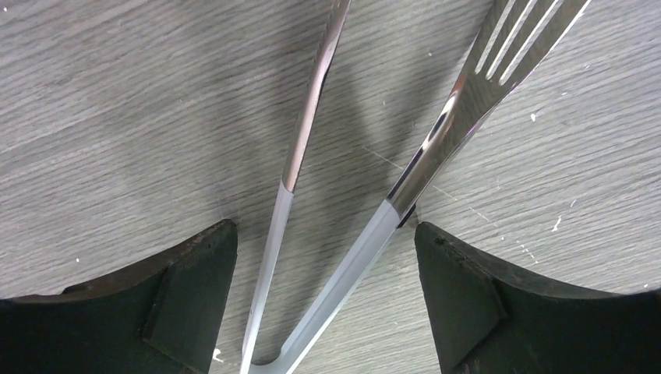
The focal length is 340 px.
[INFO] viewer distance to the point at (x=478, y=68) (cm): 12.3
[INFO] the point at (x=154, y=226) vs the point at (x=404, y=337) closest: point at (x=154, y=226)
[INFO] distance to the point at (x=644, y=217) minus distance to the point at (x=217, y=233) (cm): 3.0
